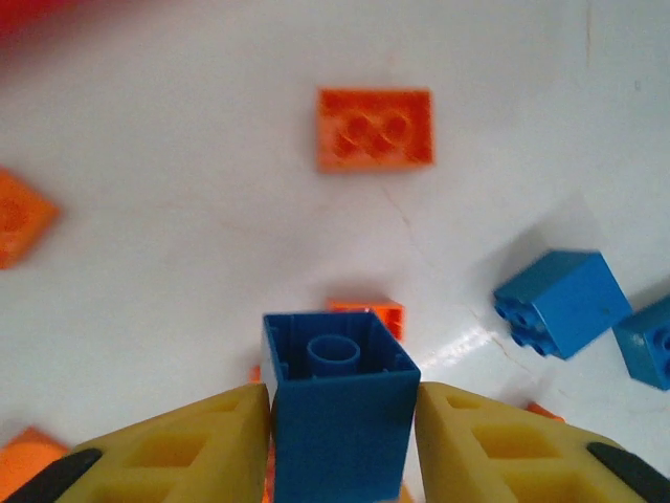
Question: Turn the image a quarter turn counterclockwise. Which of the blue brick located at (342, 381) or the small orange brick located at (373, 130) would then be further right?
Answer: the blue brick

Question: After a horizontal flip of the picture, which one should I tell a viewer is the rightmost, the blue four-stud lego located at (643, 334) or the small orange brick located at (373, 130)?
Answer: the small orange brick

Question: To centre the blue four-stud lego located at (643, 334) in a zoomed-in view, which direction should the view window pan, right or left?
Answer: right

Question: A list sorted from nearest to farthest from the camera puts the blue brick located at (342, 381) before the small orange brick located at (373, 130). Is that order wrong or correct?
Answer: correct

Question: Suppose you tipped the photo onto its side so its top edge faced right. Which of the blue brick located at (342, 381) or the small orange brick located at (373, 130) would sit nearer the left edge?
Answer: the blue brick

